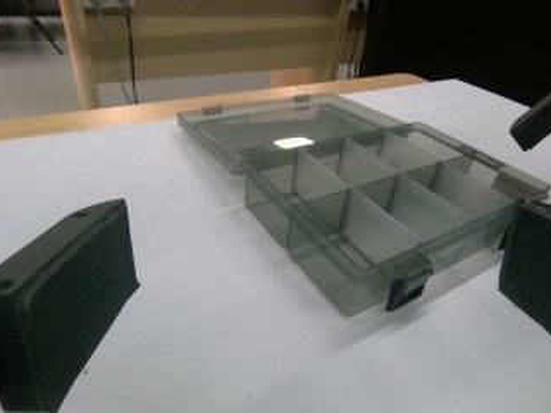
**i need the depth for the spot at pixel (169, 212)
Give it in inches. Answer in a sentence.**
The distance between the lens and the spot at pixel (169, 212) is 11.1 inches.

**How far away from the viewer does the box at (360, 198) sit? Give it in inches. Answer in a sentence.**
The distance from the camera to the box at (360, 198) is 9.8 inches.

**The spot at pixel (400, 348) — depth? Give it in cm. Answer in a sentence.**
In this image, the depth of the spot at pixel (400, 348) is roughly 20.5 centimeters.

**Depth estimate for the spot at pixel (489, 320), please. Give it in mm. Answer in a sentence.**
The spot at pixel (489, 320) is at a depth of 226 millimeters.

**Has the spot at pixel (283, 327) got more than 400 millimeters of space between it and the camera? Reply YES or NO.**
NO

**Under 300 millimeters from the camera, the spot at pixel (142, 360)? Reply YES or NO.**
YES

